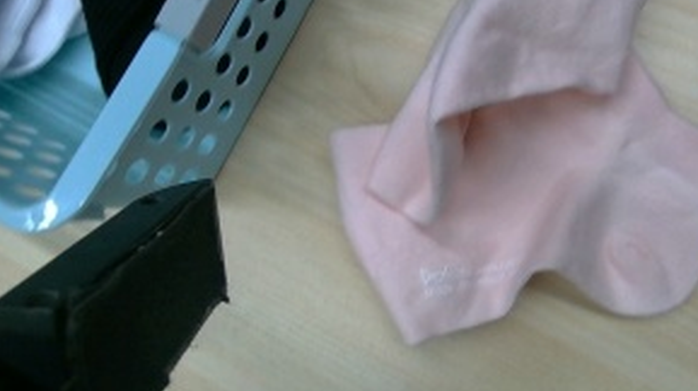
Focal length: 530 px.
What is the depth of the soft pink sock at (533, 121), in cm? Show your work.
Actual span ≈ 12.9 cm
Opposite edges: (341, 194), (648, 78)
Span in pixels = √((648 − 341)² + (194 − 78)²) = 328 px
Distance from the camera = focal length × actual span ÷ span in pixels = 530 × 12.9 ÷ 328 = 20.8 cm
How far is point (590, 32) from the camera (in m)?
0.186
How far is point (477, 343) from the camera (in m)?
0.201
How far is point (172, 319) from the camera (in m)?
0.074
